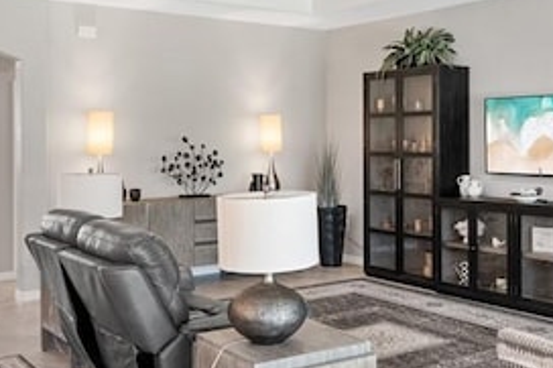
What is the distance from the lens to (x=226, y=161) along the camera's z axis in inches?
325

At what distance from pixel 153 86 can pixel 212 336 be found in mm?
4893

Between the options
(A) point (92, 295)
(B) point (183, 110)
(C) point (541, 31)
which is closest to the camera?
(A) point (92, 295)

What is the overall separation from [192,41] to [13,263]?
2925 millimetres

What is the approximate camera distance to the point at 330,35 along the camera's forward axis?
8.83 meters

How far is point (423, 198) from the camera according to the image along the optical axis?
714cm

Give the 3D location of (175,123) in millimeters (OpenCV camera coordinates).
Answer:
(-1025, -640, 7919)

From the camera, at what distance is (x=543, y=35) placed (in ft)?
20.7

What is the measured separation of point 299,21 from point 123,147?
92.1 inches

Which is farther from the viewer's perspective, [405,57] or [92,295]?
[405,57]

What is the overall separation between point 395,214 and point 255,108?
2058 millimetres

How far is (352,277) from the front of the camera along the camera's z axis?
7699mm

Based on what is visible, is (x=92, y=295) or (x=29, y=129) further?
(x=29, y=129)

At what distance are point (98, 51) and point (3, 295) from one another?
2.42 meters

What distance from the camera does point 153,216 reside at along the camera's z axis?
7345mm

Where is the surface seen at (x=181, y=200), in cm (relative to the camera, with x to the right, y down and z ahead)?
(-91, 15, 757)

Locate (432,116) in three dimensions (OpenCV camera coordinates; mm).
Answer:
(1459, -630, 6948)

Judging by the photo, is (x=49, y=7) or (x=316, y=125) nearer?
(x=49, y=7)

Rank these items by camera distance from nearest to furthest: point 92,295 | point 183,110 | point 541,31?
point 92,295
point 541,31
point 183,110

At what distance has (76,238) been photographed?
408 cm

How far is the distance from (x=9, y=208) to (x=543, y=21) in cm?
561

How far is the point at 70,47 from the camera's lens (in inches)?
285

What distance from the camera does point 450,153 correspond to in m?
6.94
